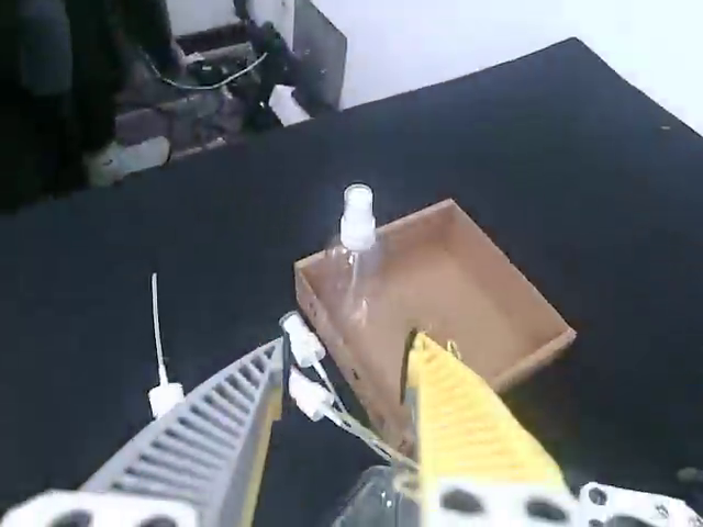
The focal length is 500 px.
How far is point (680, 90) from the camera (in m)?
0.597
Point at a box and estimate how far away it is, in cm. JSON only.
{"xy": [450, 286], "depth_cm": 45.5}
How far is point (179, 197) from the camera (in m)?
0.485
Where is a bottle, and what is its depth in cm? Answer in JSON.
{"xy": [353, 257], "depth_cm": 36.9}
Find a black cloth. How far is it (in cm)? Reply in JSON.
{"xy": [572, 169], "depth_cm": 54.4}
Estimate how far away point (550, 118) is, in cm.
59.1
